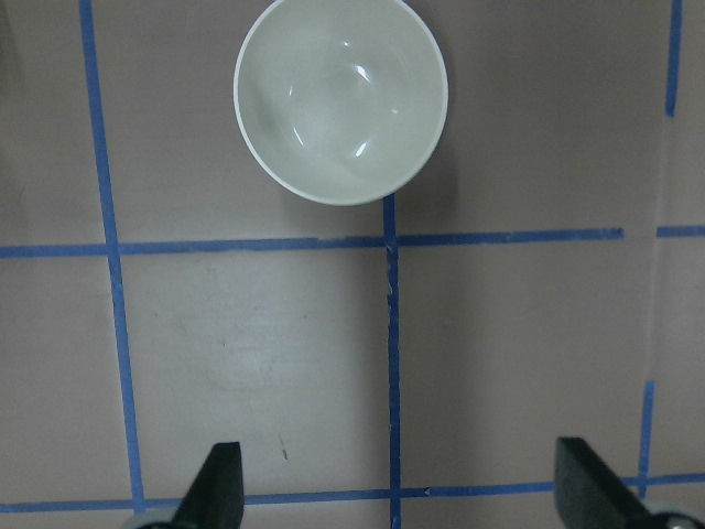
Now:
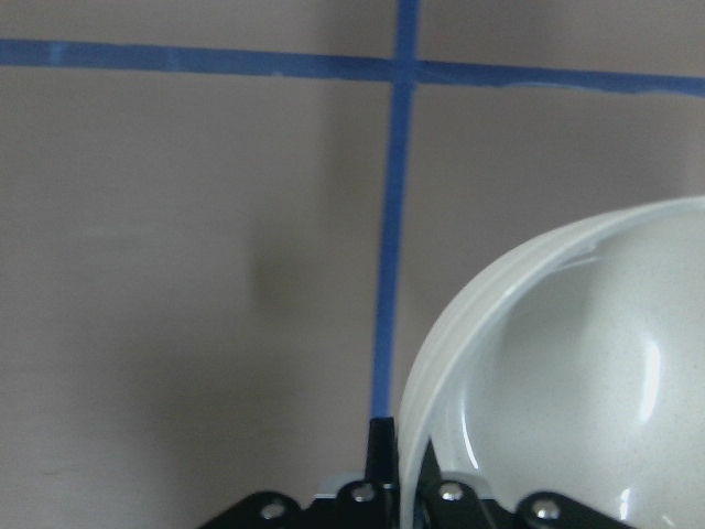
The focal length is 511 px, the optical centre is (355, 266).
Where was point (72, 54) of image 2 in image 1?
out of view
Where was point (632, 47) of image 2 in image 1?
out of view
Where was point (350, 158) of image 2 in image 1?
out of view
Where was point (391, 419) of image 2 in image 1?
on the gripper
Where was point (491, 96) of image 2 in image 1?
out of view
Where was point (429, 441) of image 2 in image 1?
on the gripper
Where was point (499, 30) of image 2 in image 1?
out of view
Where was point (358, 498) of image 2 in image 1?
on the gripper
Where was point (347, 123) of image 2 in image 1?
out of view
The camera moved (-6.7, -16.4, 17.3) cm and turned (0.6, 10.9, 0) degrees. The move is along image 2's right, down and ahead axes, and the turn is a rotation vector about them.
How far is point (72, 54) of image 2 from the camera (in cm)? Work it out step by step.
In image 1: out of view, so can't triangulate
Estimated depth ≈ 19.9 cm
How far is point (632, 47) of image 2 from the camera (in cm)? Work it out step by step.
In image 1: out of view, so can't triangulate
Estimated depth ≈ 25.1 cm
